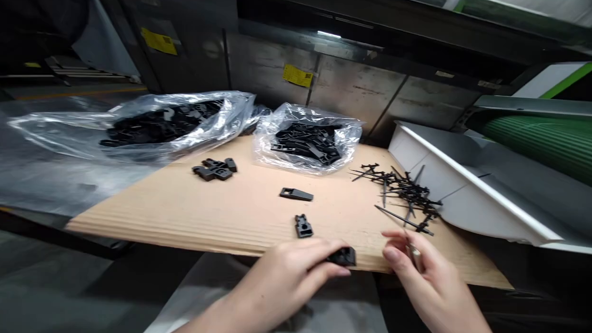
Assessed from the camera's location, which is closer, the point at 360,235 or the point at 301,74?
the point at 360,235

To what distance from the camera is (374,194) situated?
286mm

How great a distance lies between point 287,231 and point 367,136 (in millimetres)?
538

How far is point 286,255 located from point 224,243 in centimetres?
9.8

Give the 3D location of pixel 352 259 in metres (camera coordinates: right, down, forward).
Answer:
(0.059, 0.128, 0.151)

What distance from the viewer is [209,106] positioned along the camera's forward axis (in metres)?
0.381

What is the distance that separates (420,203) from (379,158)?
195 millimetres

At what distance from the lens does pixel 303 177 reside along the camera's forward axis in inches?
12.24

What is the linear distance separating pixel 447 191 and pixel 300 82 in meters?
0.522

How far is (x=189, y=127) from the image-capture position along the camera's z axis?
1.018ft

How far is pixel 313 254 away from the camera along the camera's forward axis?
0.137m

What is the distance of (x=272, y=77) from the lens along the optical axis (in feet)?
1.582

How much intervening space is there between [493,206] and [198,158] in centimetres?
47.7

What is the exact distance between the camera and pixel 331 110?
1.991 ft

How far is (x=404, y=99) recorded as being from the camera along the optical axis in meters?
0.437

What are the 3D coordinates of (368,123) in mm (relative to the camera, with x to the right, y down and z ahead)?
(275, -215, 535)

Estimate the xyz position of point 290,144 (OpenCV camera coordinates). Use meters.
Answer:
(-0.010, -0.063, 0.329)

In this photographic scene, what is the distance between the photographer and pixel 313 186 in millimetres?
290

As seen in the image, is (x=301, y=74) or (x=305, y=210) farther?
(x=301, y=74)

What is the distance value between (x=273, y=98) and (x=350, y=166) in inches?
17.38
